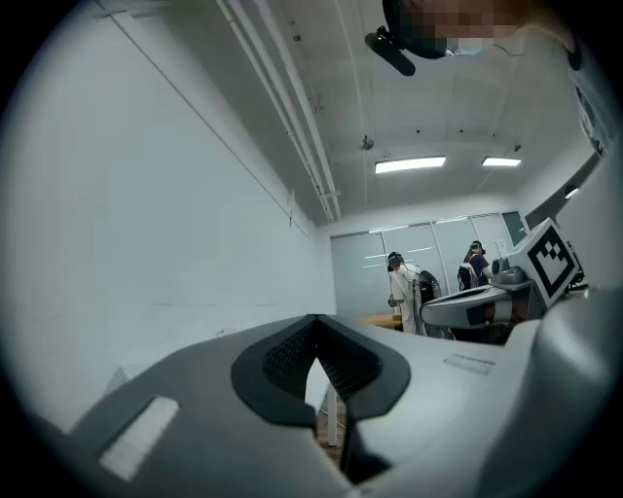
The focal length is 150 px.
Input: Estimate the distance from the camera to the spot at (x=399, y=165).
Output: 1813 mm
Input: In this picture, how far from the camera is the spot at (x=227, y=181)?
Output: 889 mm
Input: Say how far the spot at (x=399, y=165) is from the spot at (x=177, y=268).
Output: 2631 mm
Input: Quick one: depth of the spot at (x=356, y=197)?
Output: 3148 mm
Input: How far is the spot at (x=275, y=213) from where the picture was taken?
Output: 1543 mm
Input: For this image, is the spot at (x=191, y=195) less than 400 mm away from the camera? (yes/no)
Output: No
